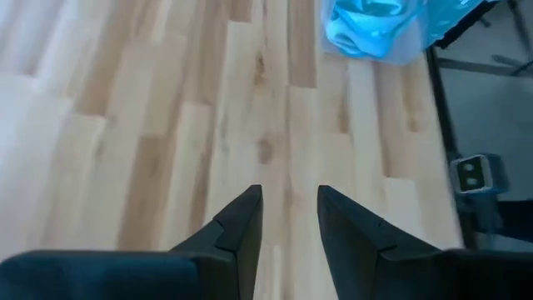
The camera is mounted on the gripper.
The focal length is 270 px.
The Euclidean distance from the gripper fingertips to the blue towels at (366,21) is 325 millimetres.
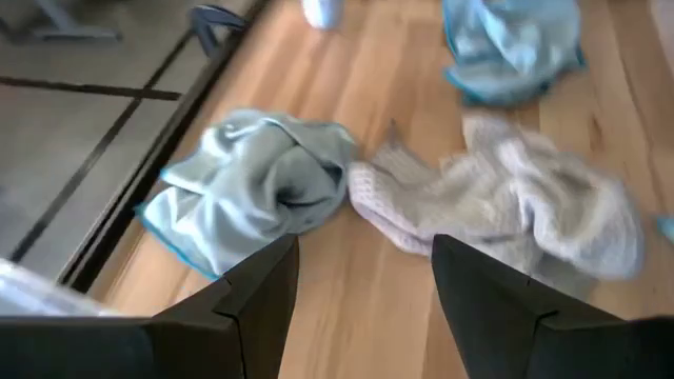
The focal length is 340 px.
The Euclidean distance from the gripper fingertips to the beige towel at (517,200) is 199 millimetres.
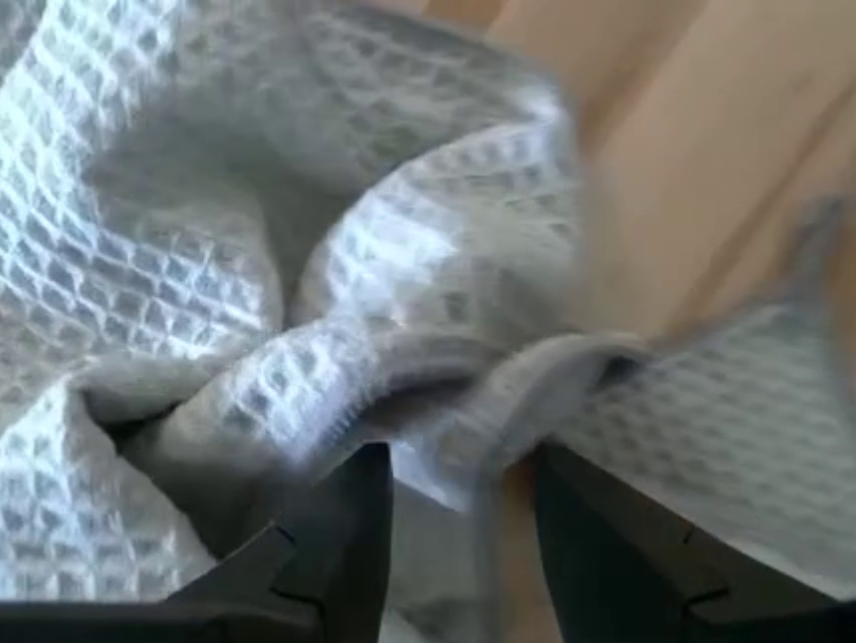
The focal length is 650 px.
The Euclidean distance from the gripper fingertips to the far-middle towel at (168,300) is 79 millimetres.
